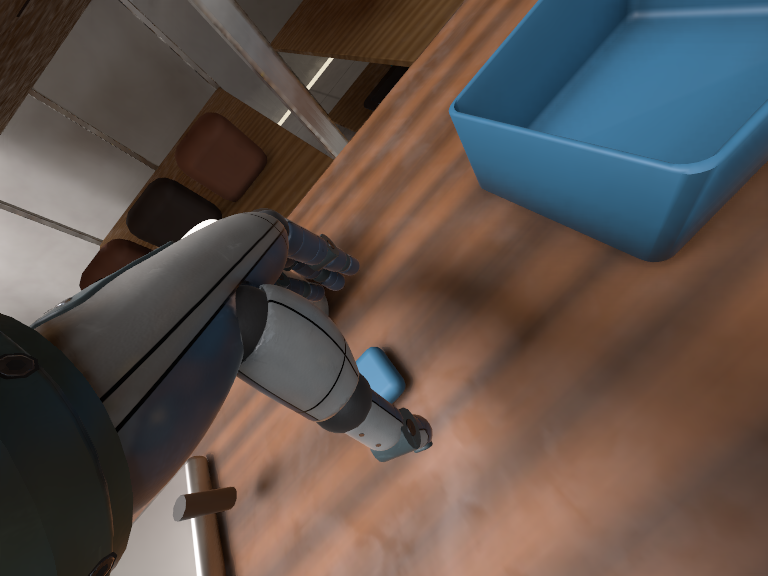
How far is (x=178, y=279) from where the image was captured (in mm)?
66

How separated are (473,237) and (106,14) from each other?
119.46 inches

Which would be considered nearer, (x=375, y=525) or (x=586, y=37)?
(x=375, y=525)

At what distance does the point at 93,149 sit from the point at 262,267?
3.176m

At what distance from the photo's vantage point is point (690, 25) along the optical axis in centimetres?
20.3

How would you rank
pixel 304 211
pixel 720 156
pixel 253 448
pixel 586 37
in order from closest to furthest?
pixel 720 156 < pixel 586 37 < pixel 253 448 < pixel 304 211

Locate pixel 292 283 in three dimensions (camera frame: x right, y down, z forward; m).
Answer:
(-0.058, -0.003, 0.183)

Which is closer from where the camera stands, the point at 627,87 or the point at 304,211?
the point at 627,87

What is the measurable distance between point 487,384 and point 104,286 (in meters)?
0.191

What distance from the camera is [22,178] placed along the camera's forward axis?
2.074 metres

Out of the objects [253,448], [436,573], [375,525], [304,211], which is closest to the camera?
[436,573]

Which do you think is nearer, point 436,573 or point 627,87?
point 436,573

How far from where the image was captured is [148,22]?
1.505 metres

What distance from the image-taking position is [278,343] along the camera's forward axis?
0.078 m

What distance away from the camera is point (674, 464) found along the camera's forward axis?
135 mm

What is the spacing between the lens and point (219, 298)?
0.069m

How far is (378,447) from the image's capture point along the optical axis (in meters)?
0.113

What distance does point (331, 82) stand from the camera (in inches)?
96.16

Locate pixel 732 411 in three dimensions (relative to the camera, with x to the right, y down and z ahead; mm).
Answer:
(158, 56, 131)

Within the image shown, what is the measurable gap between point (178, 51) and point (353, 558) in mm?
2357

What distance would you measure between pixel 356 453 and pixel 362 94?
224.9 cm

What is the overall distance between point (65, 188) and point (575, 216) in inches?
131.81

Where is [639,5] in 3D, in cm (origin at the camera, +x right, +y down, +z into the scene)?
(19.6, -21.6, 22.2)
